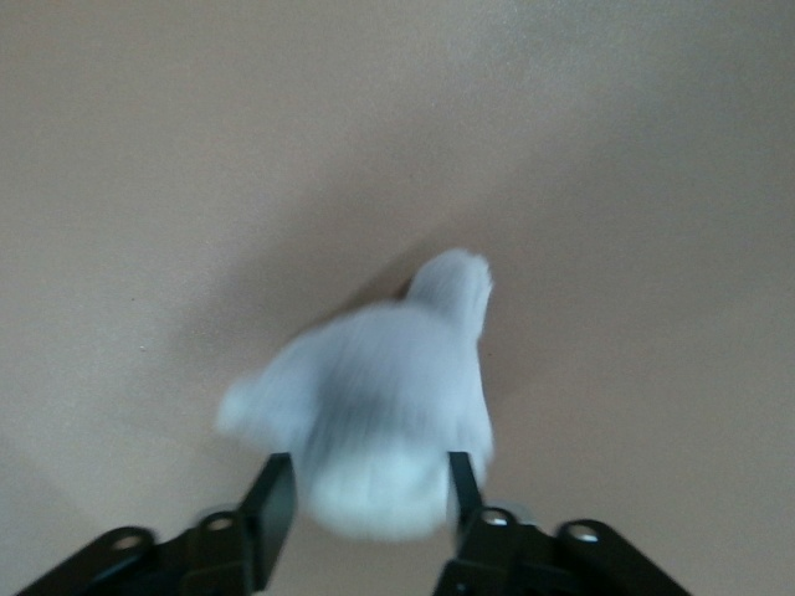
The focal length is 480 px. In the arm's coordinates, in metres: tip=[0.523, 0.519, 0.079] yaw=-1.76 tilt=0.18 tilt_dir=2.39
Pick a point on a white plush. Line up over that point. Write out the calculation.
White plush: at (373, 417)
Spot straight below the gripper: (369, 472)
Gap right in the image: about 0.001 m
Gap up in the image: about 0.016 m
Image right, in the arm's axes = (cos(yaw), sin(yaw)) = (cos(-1.76), sin(-1.76)) = (-0.188, -0.982)
Image up, in the arm's axes = (-sin(yaw), cos(yaw)) = (0.982, -0.188)
Move = gap right * image right + gap up * image up = 0.001 * (-0.188, -0.982) + 0.016 * (0.982, -0.188) = (0.016, -0.004) m
Goal = tip + move = (0.523, 0.519) + (0.016, -0.004) = (0.539, 0.515) m
Length of the move = sqrt(0.016^2 + (-0.004)^2) = 0.016 m
Lined up before the move (within 0.02 m)? 0.016 < 0.02, so yes
